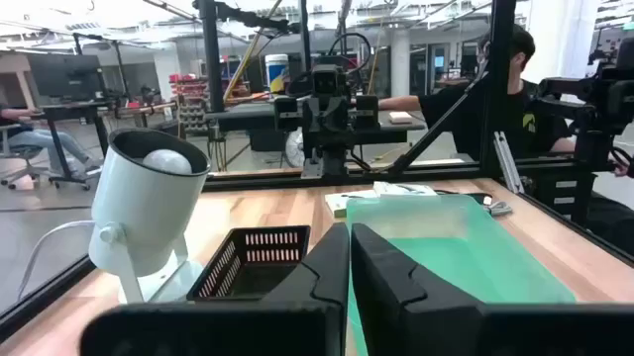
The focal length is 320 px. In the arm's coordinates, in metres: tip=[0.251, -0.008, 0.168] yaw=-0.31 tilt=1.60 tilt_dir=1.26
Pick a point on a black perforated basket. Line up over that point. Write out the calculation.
Black perforated basket: pixel (261, 252)
Spot straight below the gripper: below the picture
Error right in the picture: about -0.109 m
Error up in the picture: about 0.319 m
Picture right, in the arm's axes = (cos(yaw), sin(yaw)) = (cos(-0.31), sin(-0.31)) = (0.952, -0.305)
Picture up, in the arm's axes = (-sin(yaw), cos(yaw)) = (0.305, 0.952)
Move = error right * picture right + error up * picture up = -0.109 * (0.952, -0.305) + 0.319 * (0.305, 0.952) = (-0.006, 0.337) m
Target = tip + move = (0.251, -0.008) + (-0.006, 0.337) = (0.245, 0.329) m
Distance to move = sqrt((-0.006)^2 + 0.337^2) = 0.337 m
Lined up to begin with (within 0.02 m)? 0.337 >= 0.02, so no
